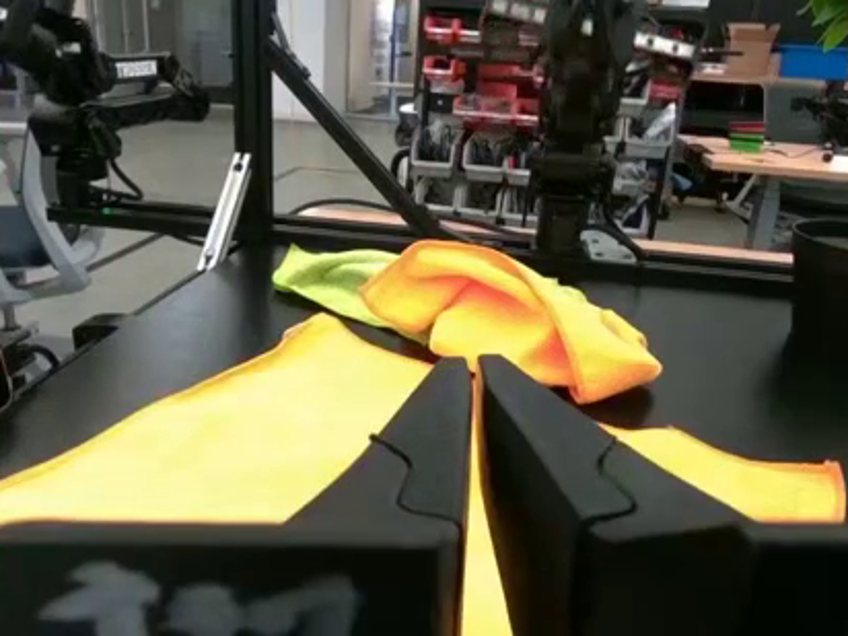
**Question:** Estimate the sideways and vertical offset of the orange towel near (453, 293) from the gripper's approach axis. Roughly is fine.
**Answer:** right by 3 cm, down by 15 cm

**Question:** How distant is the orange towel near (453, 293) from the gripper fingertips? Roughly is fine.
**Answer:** 42 cm

